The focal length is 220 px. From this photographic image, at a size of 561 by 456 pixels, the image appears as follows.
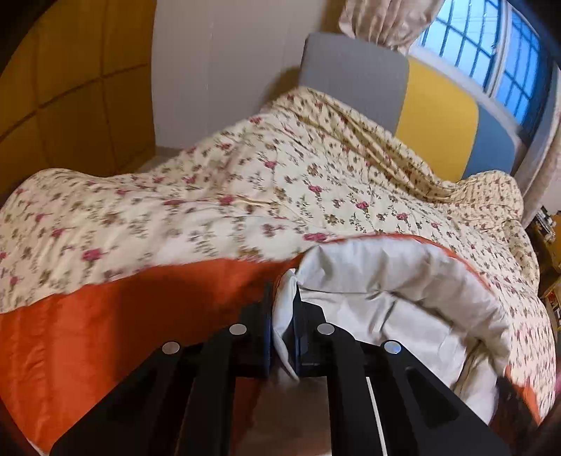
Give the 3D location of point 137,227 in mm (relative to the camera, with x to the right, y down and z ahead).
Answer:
(-157, -7, 203)

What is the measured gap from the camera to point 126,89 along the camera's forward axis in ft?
2.455

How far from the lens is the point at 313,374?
0.061 meters

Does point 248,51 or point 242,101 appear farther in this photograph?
point 242,101

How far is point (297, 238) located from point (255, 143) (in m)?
0.253

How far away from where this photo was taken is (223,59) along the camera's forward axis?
0.798 metres

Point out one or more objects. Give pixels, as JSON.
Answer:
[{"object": "orange padded garment", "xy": [105, 333]}]

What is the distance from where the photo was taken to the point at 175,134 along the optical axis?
1179mm

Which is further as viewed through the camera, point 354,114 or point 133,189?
point 354,114

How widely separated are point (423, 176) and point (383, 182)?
15.3 cm

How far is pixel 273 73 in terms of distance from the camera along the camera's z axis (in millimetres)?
829

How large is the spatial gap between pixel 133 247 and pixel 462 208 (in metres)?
1.064

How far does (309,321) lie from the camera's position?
0.081 m

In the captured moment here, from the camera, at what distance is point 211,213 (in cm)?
23.4

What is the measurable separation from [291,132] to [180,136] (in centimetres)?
102.3

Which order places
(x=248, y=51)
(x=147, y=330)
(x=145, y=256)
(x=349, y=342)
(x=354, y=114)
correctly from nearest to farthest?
1. (x=349, y=342)
2. (x=147, y=330)
3. (x=145, y=256)
4. (x=354, y=114)
5. (x=248, y=51)

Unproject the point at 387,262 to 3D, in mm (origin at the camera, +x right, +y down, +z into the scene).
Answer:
(77, 20, 140)

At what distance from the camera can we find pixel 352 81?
0.564m
